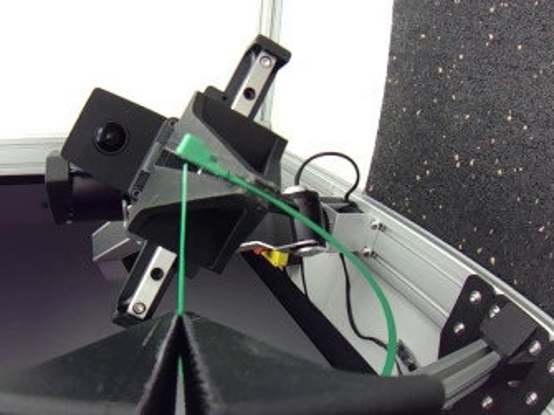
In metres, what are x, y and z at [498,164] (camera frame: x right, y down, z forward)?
(0.243, -0.046, 0.353)

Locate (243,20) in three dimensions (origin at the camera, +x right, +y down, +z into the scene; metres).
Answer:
(-0.053, -0.406, 0.747)

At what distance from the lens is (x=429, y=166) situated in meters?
0.442

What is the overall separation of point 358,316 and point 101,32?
2.278 feet

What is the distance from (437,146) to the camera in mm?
429

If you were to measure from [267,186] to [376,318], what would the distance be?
493mm

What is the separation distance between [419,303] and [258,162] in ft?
1.138

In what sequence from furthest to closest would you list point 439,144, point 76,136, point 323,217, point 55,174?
point 323,217 → point 439,144 → point 55,174 → point 76,136

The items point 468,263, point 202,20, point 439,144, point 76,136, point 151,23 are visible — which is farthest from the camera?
point 202,20

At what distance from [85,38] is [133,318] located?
0.652 m

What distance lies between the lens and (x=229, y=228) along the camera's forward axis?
155mm

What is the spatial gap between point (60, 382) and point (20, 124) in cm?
75.3

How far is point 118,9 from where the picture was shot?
0.618 meters

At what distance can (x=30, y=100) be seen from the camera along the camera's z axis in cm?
59.5

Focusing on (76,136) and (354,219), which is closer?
(76,136)

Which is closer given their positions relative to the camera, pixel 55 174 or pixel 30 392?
pixel 30 392

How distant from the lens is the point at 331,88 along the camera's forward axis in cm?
62.1

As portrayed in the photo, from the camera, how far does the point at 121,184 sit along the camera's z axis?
0.601ft

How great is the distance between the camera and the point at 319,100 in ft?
2.147

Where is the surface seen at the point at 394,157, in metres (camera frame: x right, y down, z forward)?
(0.162, -0.067, 0.494)

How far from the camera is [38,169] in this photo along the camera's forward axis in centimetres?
61.0

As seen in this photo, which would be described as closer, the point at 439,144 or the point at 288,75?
the point at 439,144

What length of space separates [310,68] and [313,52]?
32 millimetres
